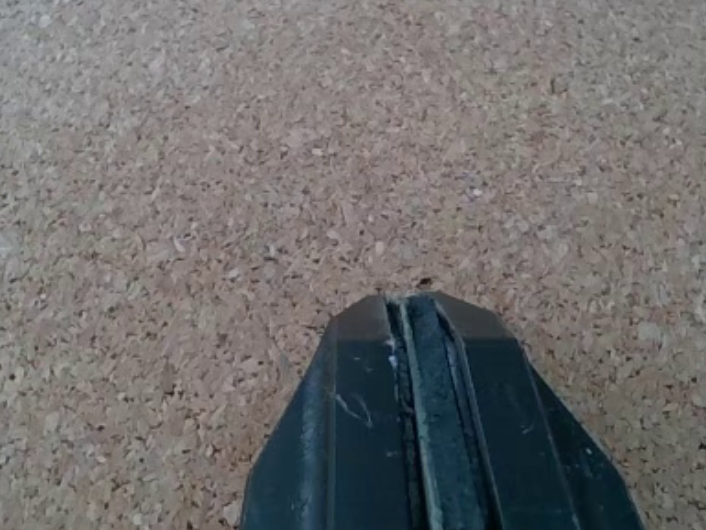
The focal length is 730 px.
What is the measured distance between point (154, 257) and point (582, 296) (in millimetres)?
68

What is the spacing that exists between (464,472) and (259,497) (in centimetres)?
2.0

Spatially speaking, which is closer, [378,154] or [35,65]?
[378,154]

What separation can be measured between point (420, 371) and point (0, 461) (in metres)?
0.064

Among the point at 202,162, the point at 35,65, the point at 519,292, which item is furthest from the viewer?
the point at 35,65

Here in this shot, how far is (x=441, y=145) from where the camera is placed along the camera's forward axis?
130mm

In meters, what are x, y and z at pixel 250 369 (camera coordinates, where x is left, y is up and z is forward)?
(0.015, -0.015, 0.106)

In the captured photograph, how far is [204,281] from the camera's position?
4.57 inches

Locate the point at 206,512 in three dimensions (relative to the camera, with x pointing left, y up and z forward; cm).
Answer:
(1.9, -3.2, 9.4)

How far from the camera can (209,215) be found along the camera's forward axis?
12.4 centimetres

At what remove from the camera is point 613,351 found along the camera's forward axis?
10.4cm

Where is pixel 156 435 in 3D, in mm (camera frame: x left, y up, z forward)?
(28, -24, 101)

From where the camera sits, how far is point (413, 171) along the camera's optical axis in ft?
0.415

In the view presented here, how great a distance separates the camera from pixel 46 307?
0.379ft

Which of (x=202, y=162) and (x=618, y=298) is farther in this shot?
(x=202, y=162)

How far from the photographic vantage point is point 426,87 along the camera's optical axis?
138mm

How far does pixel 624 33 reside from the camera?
0.143 m

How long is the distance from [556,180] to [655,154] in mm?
18

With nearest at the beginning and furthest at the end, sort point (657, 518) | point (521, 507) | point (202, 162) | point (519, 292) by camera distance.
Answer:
point (521, 507), point (657, 518), point (519, 292), point (202, 162)

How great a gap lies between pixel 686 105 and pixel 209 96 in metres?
0.089

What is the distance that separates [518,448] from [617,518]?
1.0cm

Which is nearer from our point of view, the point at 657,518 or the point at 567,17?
the point at 657,518

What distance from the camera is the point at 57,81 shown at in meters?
0.148
